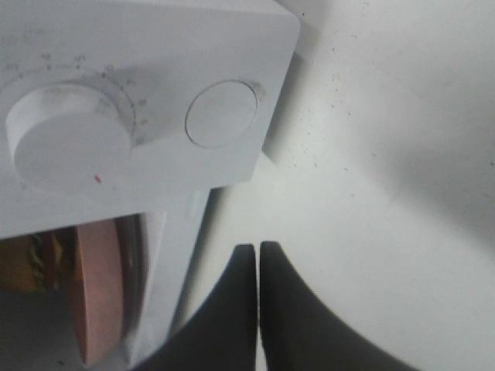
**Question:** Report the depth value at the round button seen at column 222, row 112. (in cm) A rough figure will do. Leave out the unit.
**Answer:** 17

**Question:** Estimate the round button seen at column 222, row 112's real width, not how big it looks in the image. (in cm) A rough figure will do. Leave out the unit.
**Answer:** 3

